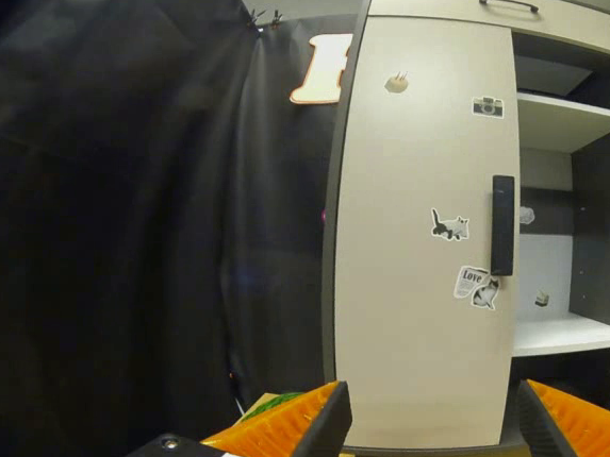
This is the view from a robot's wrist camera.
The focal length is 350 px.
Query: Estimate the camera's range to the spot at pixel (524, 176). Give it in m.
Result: Around 0.633 meters.
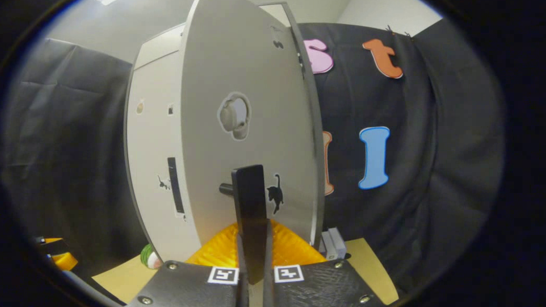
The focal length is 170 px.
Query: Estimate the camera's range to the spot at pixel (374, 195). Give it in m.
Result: Around 0.682 meters.
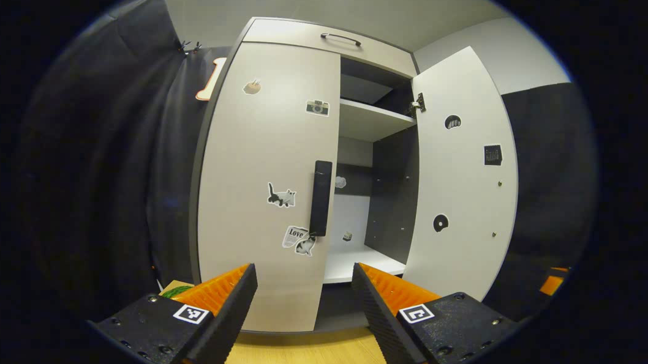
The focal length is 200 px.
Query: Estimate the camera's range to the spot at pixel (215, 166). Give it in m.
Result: Around 0.305 meters.
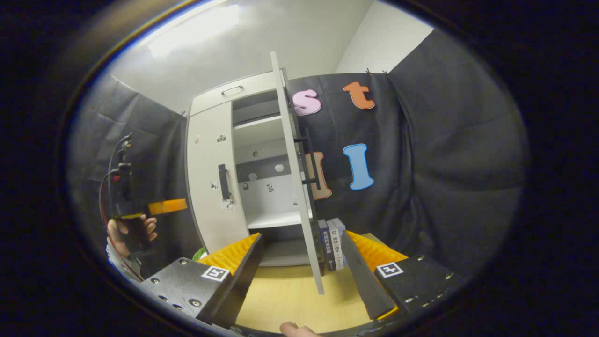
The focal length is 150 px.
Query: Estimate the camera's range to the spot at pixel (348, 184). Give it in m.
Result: Around 0.888 meters.
